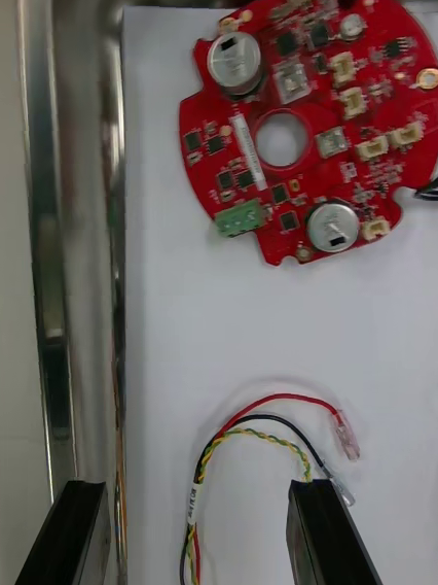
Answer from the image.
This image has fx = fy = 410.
closer: the tray wall at (x=64, y=275) or the spot at pixel (x=36, y=369): The tray wall at (x=64, y=275)
the spot at pixel (x=175, y=493) or the spot at pixel (x=372, y=94) in front: The spot at pixel (x=372, y=94)
measured distance the tray wall at (x=64, y=275) to the round red circuit board at (x=306, y=122): 0.100 meters
the round red circuit board at (x=306, y=122) z-depth: 0.142 meters
shallower of the spot at pixel (x=376, y=511) and the spot at pixel (x=49, y=255): The spot at pixel (x=49, y=255)
the spot at pixel (x=352, y=195) depth (from camera): 0.146 meters
measured depth of the spot at pixel (x=381, y=280): 0.163 meters
